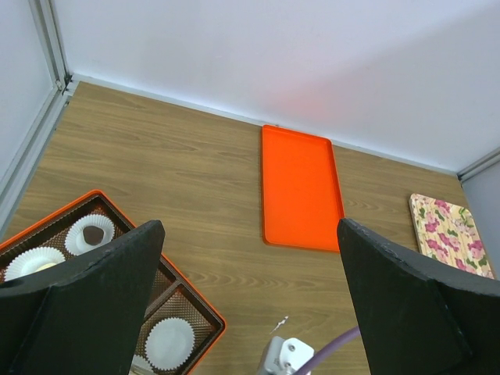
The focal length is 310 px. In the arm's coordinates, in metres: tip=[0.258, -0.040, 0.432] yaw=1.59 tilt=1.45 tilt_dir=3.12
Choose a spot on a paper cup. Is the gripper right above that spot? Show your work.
Paper cup: at (75, 244)
Going straight down, the gripper lands at: (175, 332)
Gap right in the picture: about -0.175 m
Gap up in the picture: about 0.125 m
Picture right, in the arm's axes = (cos(yaw), sin(yaw)) = (cos(1.59), sin(1.59)) = (-0.019, 1.000)
Picture up, in the arm's axes = (-sin(yaw), cos(yaw)) = (-1.000, -0.019)
Move = gap right * picture right + gap up * picture up = -0.175 * (-0.019, 1.000) + 0.125 * (-1.000, -0.019) = (-0.122, -0.177) m
Goal = tip + move = (0.258, -0.040) + (-0.122, -0.177) = (0.136, -0.217) m
Distance to move = sqrt((-0.122)^2 + (-0.177)^2) = 0.215 m
Lined up (within 0.02 m)? 0.215 >= 0.02, so no
